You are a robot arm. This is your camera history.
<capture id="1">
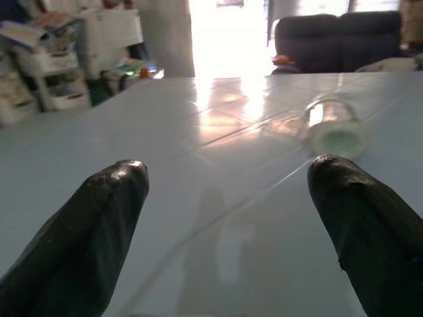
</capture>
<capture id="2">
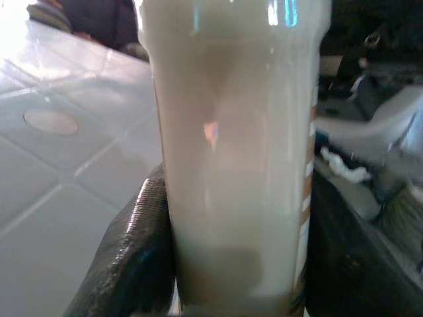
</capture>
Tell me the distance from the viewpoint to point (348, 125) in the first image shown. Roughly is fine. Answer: 0.27 m
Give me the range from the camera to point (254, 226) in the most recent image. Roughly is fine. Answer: 0.06 m
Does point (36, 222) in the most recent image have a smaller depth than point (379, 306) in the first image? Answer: no
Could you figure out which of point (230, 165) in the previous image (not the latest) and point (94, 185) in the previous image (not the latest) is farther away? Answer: point (230, 165) in the previous image (not the latest)
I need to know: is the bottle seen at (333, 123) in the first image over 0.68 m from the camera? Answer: no
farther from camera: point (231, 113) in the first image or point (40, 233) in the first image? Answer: point (231, 113) in the first image
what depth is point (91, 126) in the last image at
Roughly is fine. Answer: 0.26 m
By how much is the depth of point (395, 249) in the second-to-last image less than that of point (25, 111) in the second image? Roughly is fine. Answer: 0.18 m
